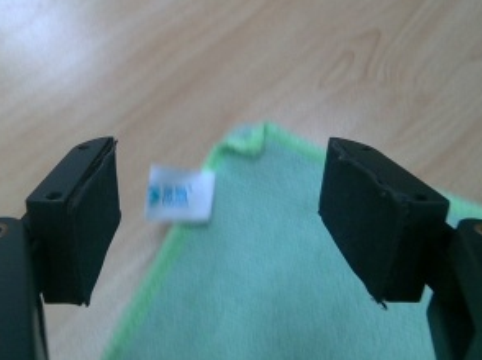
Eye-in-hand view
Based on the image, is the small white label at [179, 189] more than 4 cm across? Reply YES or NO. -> NO
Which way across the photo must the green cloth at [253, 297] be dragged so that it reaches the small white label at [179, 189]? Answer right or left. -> left
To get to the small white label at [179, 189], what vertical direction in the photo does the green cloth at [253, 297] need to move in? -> up
